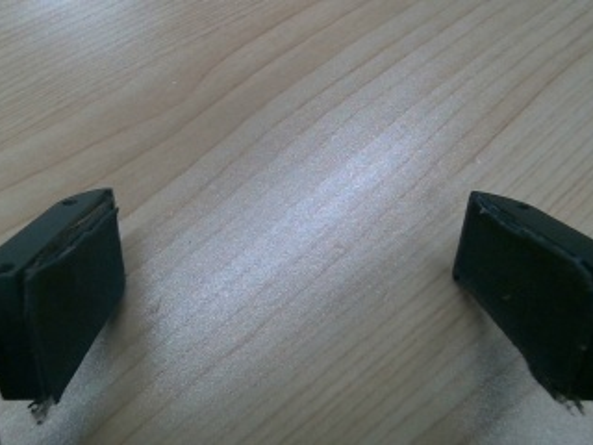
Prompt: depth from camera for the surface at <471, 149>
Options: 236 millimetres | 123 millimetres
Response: 123 millimetres

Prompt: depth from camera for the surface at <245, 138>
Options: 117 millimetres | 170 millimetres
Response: 117 millimetres

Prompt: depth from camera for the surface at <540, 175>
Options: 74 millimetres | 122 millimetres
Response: 122 millimetres

